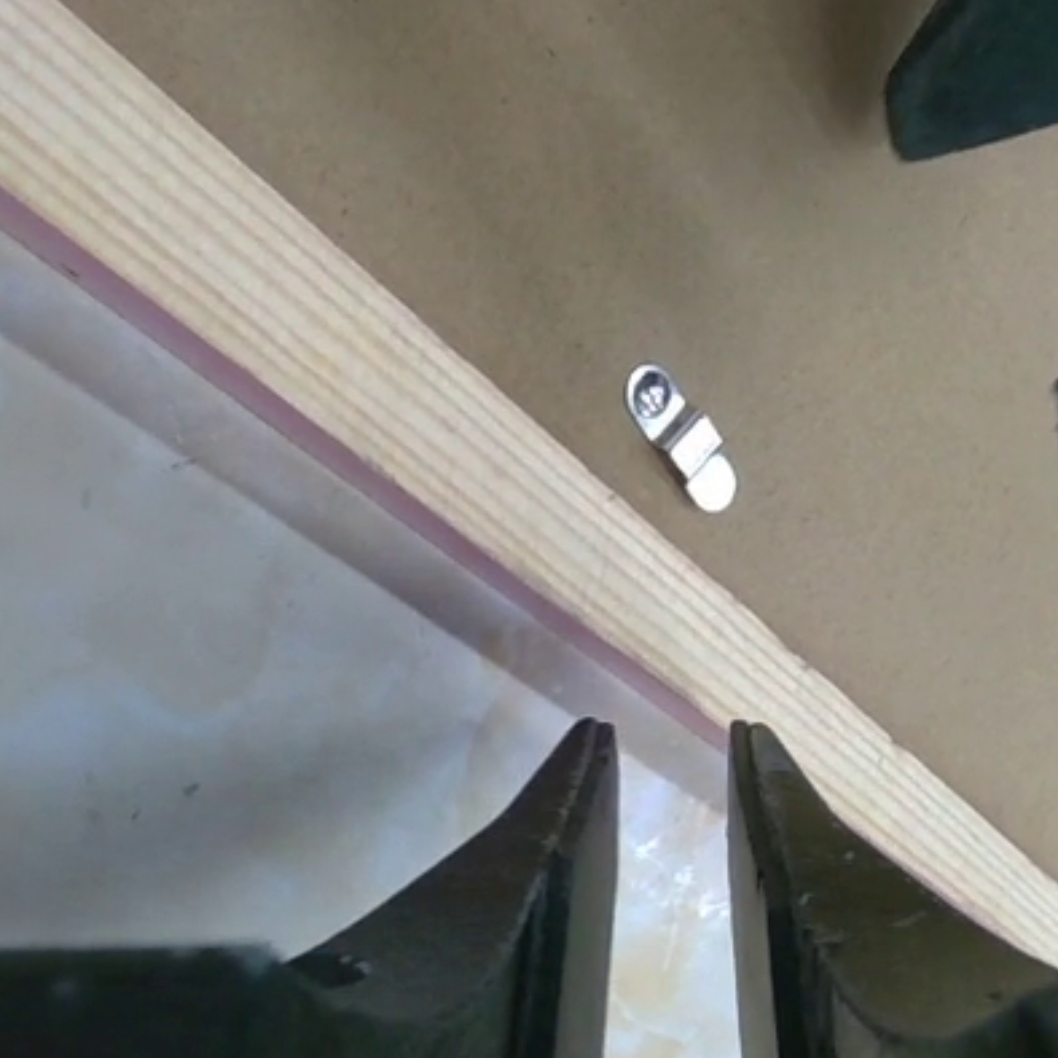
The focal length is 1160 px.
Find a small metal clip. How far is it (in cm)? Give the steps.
Position in the image: (672, 422)
Opposite edges: (634, 370), (730, 500)
Size in pixels = sqrt((730 - 634)**2 + (500 - 370)**2) = 162 px
True size ~ 2.4 cm
Depth = focal length * true size / size in pixels = 1160 * 2.4 / 162 = 17.2 cm
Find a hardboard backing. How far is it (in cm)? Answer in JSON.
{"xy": [570, 135], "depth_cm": 14.5}
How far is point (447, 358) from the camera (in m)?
0.133
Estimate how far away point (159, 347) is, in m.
0.121
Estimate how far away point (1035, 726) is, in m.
0.236
